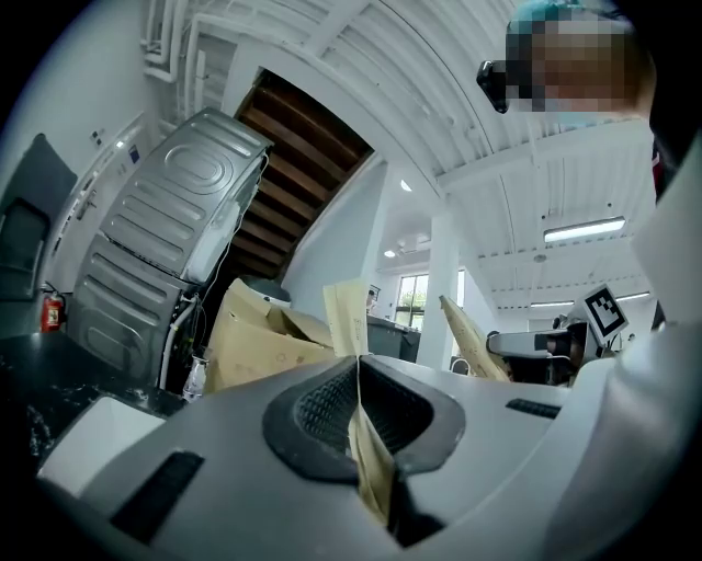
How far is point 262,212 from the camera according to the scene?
5.383ft

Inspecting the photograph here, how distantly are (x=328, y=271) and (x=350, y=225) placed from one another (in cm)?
43.2

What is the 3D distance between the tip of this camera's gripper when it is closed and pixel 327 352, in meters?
0.467

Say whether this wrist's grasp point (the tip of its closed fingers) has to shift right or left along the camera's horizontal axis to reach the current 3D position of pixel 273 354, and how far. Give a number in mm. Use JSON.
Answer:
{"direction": "left", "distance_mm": 237}

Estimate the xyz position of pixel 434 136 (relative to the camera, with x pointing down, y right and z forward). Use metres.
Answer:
(-1.283, 0.749, 1.139)

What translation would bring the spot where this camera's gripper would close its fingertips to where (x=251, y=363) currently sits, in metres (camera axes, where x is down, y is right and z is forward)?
(0.191, -0.293, 0.287)

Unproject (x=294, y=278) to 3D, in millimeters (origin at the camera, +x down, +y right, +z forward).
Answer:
(19, -690, 1911)

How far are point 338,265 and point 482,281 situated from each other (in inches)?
130.33

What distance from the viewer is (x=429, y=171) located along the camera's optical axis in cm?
135.8

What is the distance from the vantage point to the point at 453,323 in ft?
0.700

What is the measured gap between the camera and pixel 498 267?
2.310 m

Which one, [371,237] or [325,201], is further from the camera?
[325,201]

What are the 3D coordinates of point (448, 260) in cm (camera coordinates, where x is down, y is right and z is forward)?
(-16.3, 91.0, 144.5)

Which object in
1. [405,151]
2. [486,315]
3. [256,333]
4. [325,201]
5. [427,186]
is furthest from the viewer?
[486,315]

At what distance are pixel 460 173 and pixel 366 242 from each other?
128.1cm

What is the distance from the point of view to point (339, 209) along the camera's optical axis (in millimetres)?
1737

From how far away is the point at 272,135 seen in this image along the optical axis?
1107mm

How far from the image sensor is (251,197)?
1026 millimetres

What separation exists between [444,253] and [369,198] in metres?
0.900

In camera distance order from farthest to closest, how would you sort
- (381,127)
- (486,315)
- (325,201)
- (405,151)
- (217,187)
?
(486,315), (325,201), (405,151), (381,127), (217,187)

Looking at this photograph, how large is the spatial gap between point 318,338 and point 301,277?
1.252m

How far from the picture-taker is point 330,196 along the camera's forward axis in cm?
164.8

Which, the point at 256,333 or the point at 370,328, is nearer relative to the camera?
the point at 256,333

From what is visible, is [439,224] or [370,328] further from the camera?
[439,224]

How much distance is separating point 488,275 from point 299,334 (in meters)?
3.881

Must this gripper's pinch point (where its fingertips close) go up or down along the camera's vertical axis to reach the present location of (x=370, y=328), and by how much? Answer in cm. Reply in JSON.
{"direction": "down", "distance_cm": 30.5}

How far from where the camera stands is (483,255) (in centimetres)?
250.1
